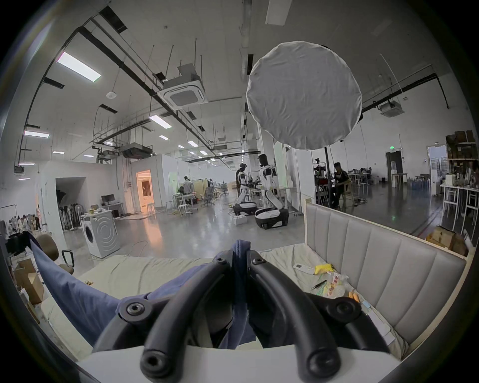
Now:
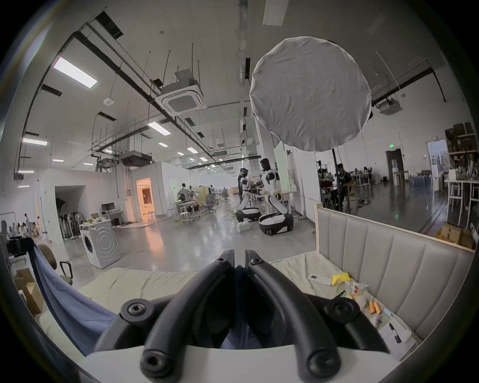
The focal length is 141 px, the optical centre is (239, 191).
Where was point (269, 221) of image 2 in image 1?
[265, 215]
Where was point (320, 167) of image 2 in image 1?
[318, 164]
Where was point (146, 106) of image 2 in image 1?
[148, 100]
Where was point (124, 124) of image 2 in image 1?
[126, 117]
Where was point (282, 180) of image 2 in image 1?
[279, 176]
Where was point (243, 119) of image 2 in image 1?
[244, 114]
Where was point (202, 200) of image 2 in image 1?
[201, 193]
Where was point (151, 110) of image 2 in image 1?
[152, 103]
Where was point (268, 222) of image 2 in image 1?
[263, 216]
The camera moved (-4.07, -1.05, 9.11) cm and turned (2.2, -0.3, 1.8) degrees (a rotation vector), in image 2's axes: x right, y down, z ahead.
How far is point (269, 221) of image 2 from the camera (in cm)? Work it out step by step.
In image 1: (265, 215)
Lens distortion: small
Without the rotation = (265, 215) rotated by (-2.2, 0.3, -1.8) degrees = (267, 220)
Disparity in x = 267 - 269 = -2 px, too small to triangulate
Depth by eye ≈ 277.3 cm
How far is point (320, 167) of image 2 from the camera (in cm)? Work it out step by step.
In image 1: (318, 164)
Lens distortion: too large to triangulate
Depth by eye ≈ 454.2 cm
